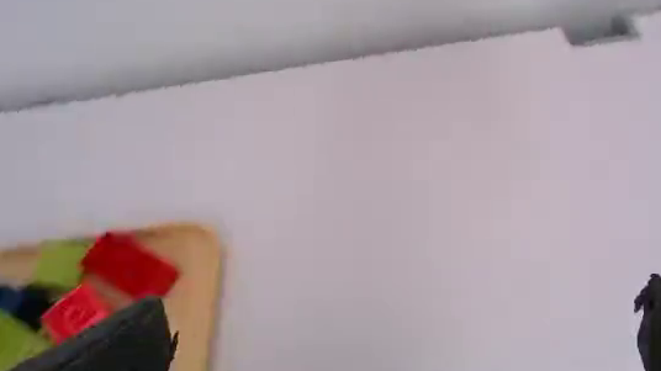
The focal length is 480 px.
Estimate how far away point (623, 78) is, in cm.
42.6
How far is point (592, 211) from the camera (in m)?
0.35
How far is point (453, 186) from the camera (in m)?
0.38
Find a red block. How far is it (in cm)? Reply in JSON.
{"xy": [116, 258], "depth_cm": 34.3}
